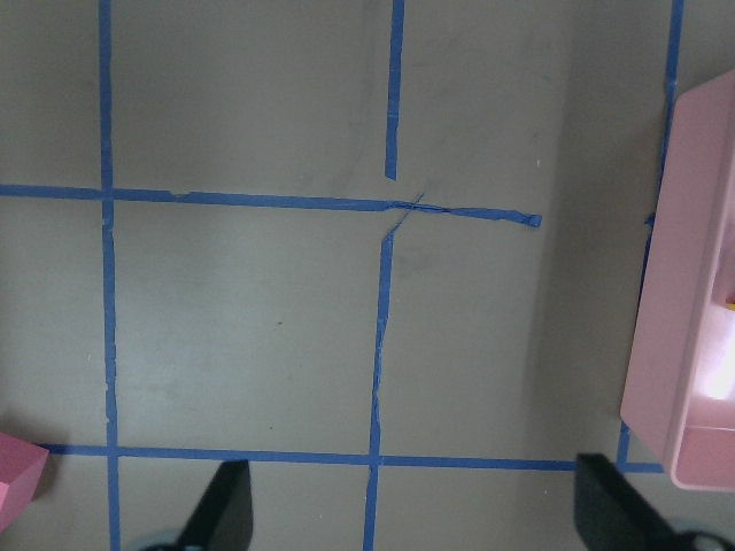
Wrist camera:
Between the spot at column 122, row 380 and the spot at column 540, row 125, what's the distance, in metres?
0.433 m
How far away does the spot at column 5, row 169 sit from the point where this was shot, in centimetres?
45.2 cm
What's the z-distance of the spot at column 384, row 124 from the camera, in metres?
0.454 m
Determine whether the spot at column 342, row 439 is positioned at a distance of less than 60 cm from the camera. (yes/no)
yes
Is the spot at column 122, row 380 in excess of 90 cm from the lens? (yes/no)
no
